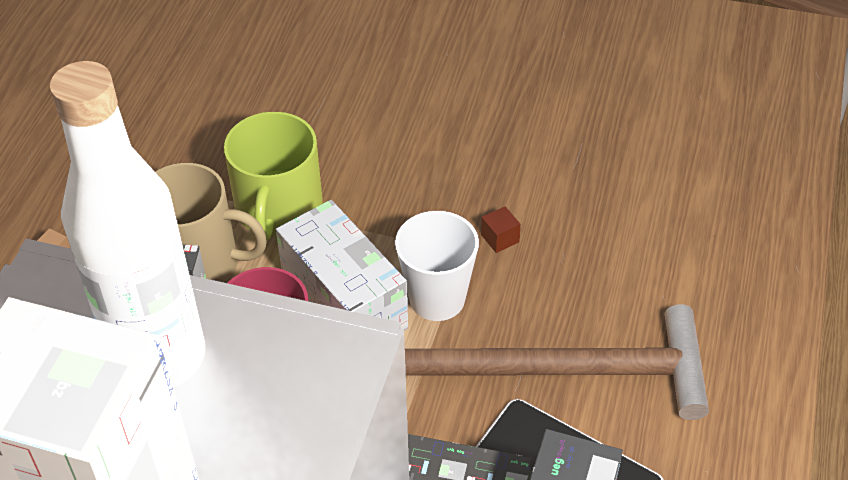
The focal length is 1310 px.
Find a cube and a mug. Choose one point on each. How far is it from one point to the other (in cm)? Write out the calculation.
Cube: at (500, 229), depth ~ 128.5 cm
Mug: at (273, 155), depth ~ 135.3 cm
Difference across the image ~ 24.3 cm
Depth difference = 135.3 - 128.5 = 6.8 cm
Straight-line distance = sqrt(difference across the image**2 + depth difference**2) = sqrt(24.3**2 + 6.8**2) = 25.2 cm
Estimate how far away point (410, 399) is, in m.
1.190
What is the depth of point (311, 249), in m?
1.209
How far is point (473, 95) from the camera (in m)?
1.448
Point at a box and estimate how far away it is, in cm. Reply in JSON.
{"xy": [341, 265], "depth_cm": 119.7}
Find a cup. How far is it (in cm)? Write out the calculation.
Location: (437, 252)
Edges: (429, 211), (455, 315)
Apparent size = sqrt((455 - 429)**2 + (315 - 211)**2) = 107 px
Real size ~ 10.2 cm
Depth = focal length * real size / apparent size = 1310 * 10.2 / 107 = 124.9 cm
